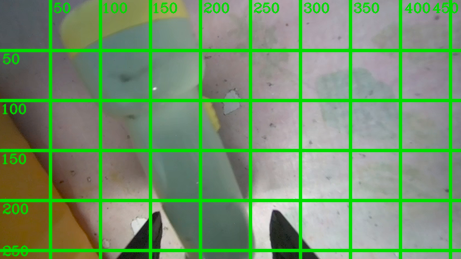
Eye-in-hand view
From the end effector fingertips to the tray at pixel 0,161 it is 11.4 cm.
